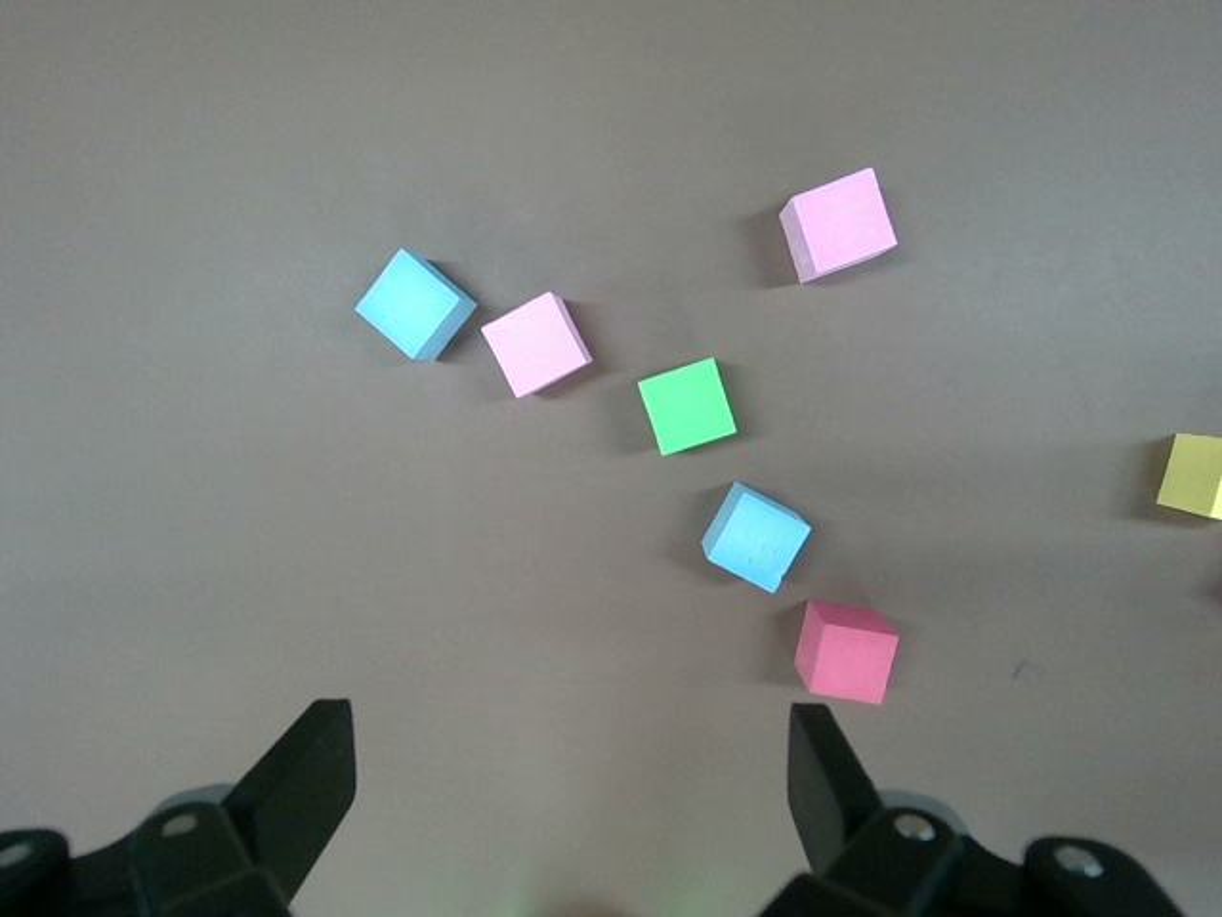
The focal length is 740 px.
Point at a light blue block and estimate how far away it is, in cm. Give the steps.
Pixel: (413, 304)
Opposite edges: (381, 277), (451, 336)
Size in pixels = sqrt((451 - 381)**2 + (336 - 277)**2) = 92 px
True size ~ 6.9 cm
Distance from the camera = focal length * true size / size in pixels = 740 * 6.9 / 92 = 55.5 cm
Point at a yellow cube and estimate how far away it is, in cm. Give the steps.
Pixel: (1190, 488)
Opposite edges: (1189, 434), (1189, 511)
Size in pixels = 511 - 434 = 77 px
True size ~ 6.3 cm
Distance from the camera = focal length * true size / size in pixels = 740 * 6.3 / 77 = 60.5 cm
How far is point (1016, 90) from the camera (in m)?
0.580
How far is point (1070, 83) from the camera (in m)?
0.577
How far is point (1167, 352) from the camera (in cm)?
60.1
